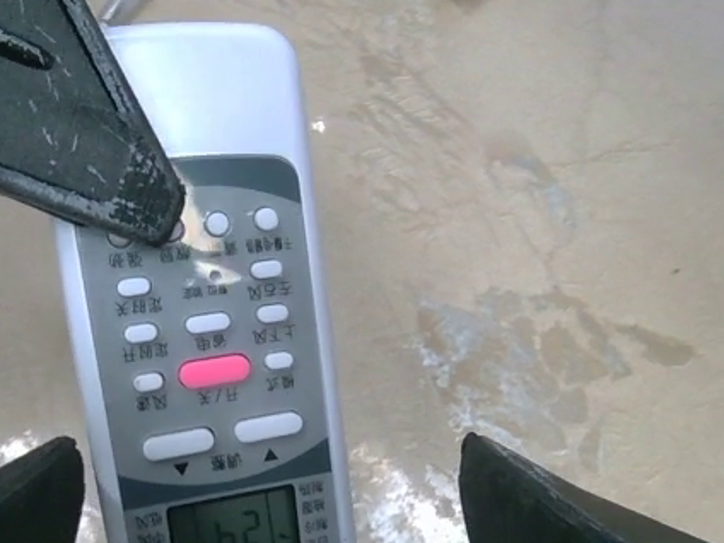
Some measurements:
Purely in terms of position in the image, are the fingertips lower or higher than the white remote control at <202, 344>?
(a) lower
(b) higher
(a) lower
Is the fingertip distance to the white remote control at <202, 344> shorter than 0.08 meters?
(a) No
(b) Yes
(b) Yes
